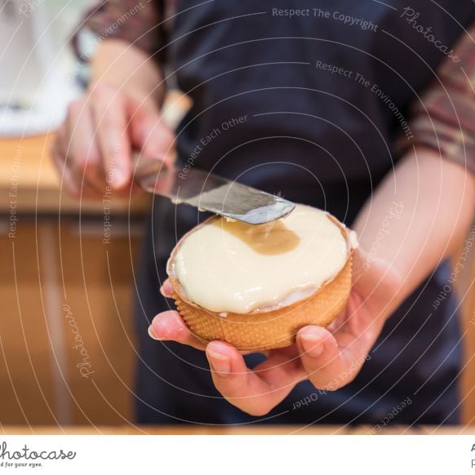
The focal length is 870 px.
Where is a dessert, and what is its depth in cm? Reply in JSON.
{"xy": [261, 277], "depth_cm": 41.9}
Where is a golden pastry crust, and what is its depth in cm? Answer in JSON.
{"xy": [267, 321], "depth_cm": 42.1}
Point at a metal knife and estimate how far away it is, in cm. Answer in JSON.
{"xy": [208, 191], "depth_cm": 44.6}
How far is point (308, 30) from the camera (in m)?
0.540
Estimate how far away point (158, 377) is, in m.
0.647
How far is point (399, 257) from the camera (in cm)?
51.6
